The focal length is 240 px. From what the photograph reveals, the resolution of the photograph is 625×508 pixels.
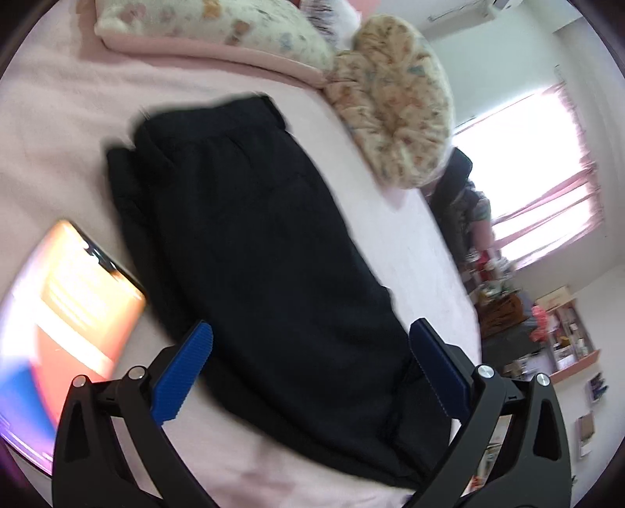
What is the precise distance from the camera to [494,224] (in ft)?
6.346

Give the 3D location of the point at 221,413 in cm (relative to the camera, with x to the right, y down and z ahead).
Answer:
(-5.6, 9.7, 11.7)

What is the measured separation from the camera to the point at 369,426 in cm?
20.4

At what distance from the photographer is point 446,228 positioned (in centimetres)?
153.3

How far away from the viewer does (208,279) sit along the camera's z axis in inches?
5.04

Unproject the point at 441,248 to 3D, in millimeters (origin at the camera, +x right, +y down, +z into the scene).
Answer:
(650, -35, 1077)

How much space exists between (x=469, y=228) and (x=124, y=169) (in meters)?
1.952

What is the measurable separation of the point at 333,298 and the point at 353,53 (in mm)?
659

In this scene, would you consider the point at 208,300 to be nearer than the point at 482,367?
No

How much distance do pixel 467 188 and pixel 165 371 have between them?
1815mm

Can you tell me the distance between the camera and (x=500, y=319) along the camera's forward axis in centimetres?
159.8

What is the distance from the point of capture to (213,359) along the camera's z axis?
12.3 cm

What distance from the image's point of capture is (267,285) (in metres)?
0.172

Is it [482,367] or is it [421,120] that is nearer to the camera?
[482,367]

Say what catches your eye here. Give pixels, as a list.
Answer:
- pink bed sheet (59, 129)
- phone (59, 321)

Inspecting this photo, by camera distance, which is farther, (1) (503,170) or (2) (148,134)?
(1) (503,170)

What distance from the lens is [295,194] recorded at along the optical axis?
207 mm

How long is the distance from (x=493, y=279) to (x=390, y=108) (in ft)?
7.141
